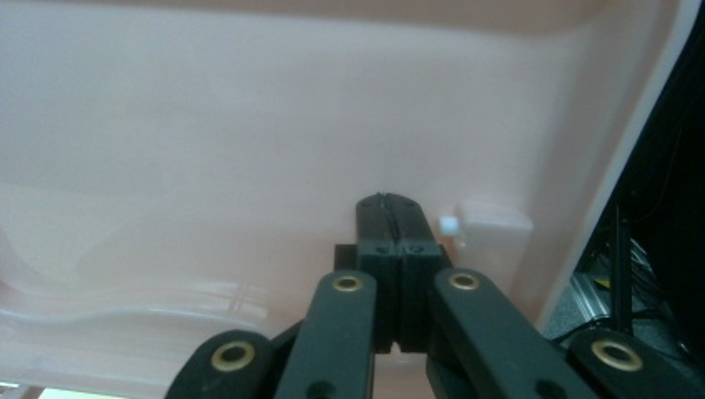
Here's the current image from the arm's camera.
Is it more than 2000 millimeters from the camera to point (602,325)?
No
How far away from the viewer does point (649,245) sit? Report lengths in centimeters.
106.8 centimeters
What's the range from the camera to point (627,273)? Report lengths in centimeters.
99.7 centimeters
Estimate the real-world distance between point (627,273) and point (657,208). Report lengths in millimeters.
224 millimeters
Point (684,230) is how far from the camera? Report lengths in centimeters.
95.5 centimeters
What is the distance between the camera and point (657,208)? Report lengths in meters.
1.045 meters
